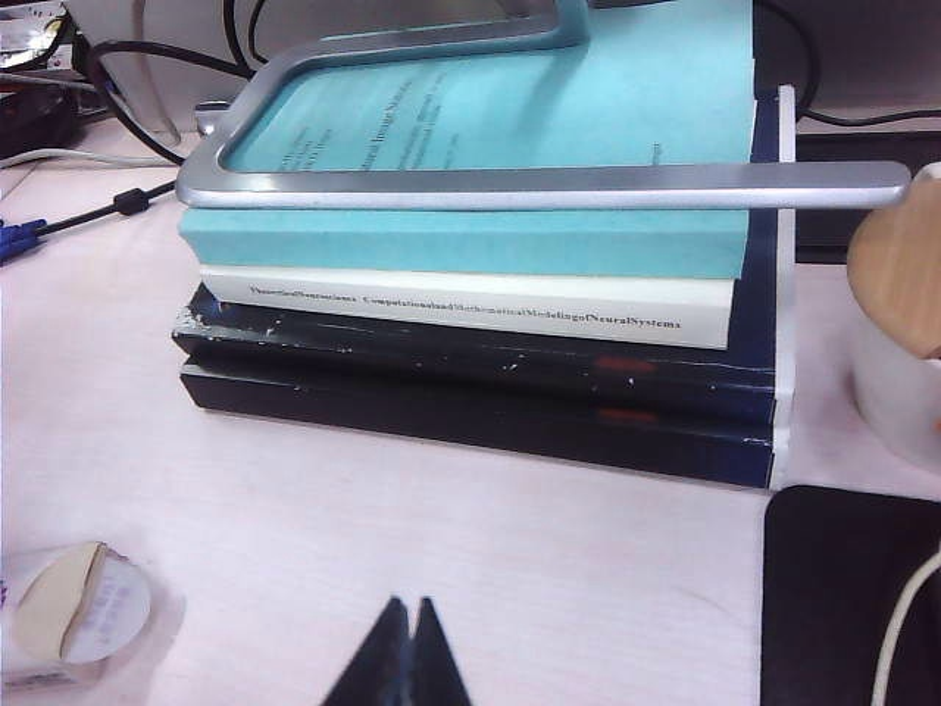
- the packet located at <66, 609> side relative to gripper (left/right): Left
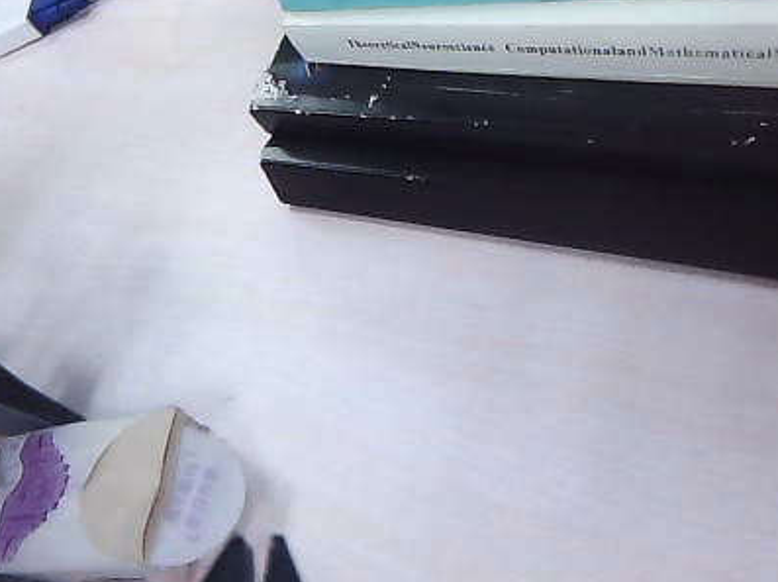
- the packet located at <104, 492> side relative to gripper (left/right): Left
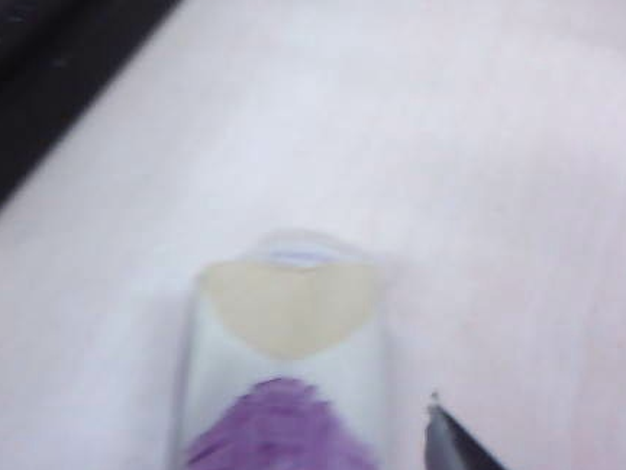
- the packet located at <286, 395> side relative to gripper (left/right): Right
